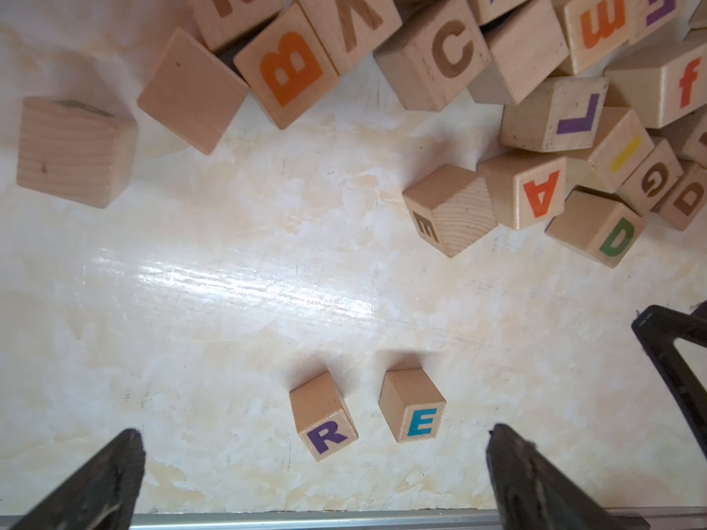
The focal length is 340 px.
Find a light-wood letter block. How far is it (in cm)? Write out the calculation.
Location: (324, 423)
Edges: (297, 430), (345, 404)
Size in pixels = √((345 - 297)² + (430 - 404)²) = 55 px
Actual size ≈ 3.1 cm
Depth = focal length × actual size / size in pixels = 340 × 3.1 / 55 = 19.2 cm
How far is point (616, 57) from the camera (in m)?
0.18
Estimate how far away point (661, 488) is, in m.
0.39
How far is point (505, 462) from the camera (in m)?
0.09
